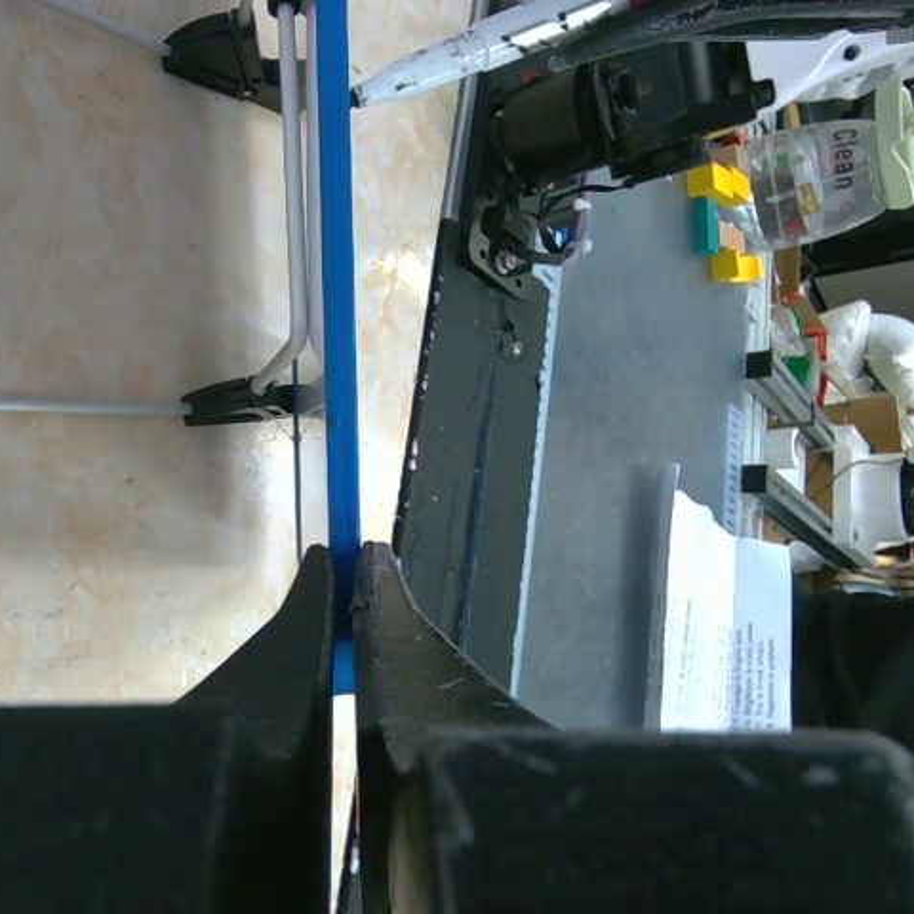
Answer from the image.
the marker z-depth (cm)	17.5
the marker side relative to gripper (left/right)	right
